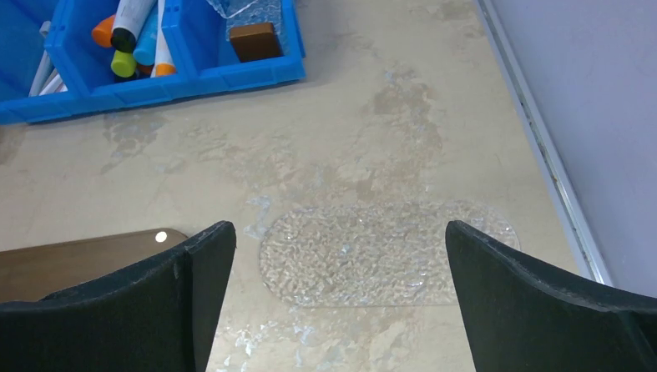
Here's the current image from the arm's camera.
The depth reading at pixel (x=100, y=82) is 52.4 centimeters.
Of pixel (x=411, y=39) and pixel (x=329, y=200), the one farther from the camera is pixel (x=411, y=39).
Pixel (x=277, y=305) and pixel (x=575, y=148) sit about 40.2 centimeters from each other.
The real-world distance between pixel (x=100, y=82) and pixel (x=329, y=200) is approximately 37.1 centimeters.
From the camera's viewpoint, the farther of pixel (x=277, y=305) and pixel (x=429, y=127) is pixel (x=429, y=127).
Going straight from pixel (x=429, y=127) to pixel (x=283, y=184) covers 20.5 centimeters.
